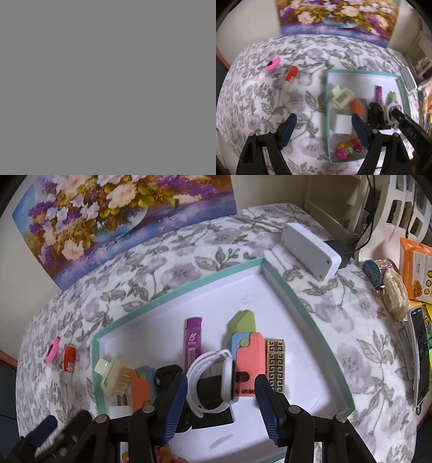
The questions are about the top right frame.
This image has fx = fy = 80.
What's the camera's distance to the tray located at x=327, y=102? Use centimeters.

18.3 cm

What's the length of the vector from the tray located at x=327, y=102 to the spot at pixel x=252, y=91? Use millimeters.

275 mm

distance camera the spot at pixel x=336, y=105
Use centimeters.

19.0 cm

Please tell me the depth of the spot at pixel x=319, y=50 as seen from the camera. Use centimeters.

26.7 cm

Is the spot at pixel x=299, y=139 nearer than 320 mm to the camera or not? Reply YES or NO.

YES

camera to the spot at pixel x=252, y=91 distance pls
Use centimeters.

22.3 cm

